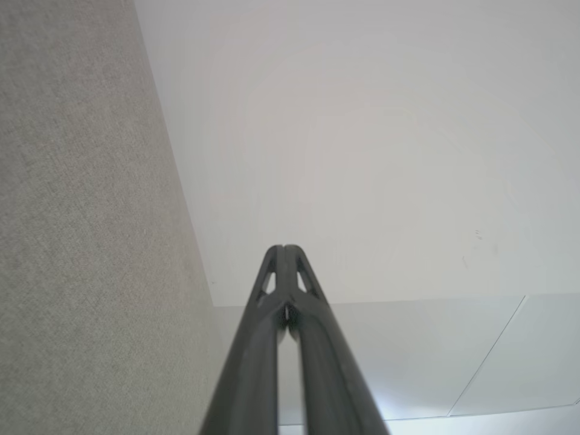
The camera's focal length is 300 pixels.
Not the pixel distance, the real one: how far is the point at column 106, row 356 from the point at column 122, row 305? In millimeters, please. About 40 mm.
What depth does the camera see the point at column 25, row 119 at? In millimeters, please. About 164 mm.
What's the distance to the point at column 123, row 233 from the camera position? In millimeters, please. About 261 mm.
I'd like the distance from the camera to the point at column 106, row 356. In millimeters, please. About 233 mm.
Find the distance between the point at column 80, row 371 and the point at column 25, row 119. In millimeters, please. About 170 mm.
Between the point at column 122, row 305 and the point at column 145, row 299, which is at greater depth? The point at column 145, row 299.
